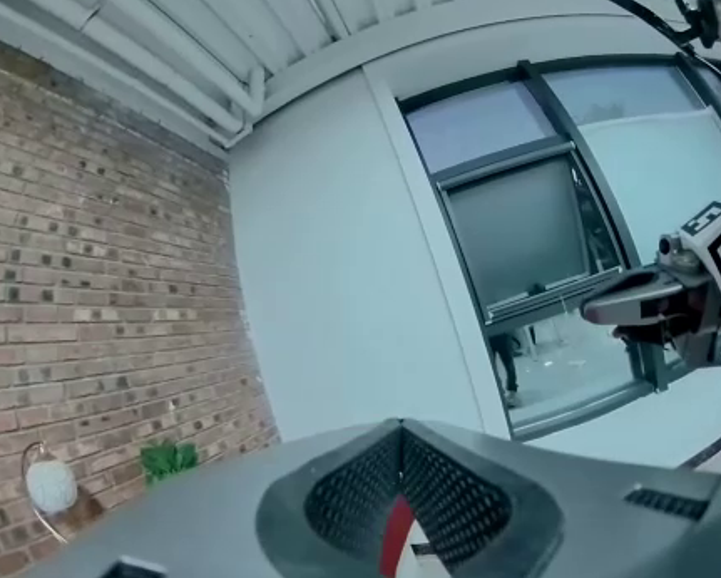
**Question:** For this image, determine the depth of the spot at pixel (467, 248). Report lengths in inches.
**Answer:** 55.6 in

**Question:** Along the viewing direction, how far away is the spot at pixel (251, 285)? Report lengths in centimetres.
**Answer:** 142.4 cm

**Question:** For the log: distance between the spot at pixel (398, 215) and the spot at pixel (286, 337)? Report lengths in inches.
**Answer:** 32.7 in

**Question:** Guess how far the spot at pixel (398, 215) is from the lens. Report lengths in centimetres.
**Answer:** 113.2 cm

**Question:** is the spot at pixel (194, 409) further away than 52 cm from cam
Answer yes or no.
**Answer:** yes

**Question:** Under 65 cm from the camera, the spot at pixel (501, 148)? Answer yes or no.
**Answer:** no

